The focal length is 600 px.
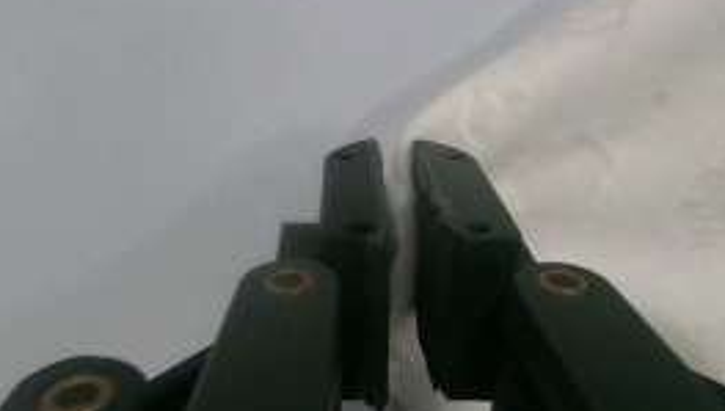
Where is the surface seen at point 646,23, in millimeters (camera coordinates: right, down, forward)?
(56, -36, 122)

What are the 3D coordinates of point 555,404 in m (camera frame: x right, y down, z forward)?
(0.021, 0.022, 0.065)

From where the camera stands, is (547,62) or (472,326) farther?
(547,62)

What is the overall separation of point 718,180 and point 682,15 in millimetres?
35

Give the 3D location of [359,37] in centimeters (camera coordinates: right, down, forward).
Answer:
(-0.1, -3.3, 12.2)

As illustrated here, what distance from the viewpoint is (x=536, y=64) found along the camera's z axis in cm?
11.4

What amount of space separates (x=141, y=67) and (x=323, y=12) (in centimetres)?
3.7

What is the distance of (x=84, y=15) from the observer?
4.59 inches

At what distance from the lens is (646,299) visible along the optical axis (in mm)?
108

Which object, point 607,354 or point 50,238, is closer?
point 607,354

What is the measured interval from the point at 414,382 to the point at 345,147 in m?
0.045

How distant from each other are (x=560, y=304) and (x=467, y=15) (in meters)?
0.074

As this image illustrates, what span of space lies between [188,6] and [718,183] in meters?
0.110

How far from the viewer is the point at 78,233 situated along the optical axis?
102 millimetres

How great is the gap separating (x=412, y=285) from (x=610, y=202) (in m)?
0.043

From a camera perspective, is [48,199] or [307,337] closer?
[307,337]

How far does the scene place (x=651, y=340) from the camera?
6.7 cm

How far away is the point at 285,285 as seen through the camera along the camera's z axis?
78 mm

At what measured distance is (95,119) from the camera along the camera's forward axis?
110mm

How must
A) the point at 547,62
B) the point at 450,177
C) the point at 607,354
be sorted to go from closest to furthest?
the point at 607,354
the point at 450,177
the point at 547,62

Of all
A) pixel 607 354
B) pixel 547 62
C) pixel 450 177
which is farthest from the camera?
pixel 547 62

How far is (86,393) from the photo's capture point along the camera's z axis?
2.38 inches

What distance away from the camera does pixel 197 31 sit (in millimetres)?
119
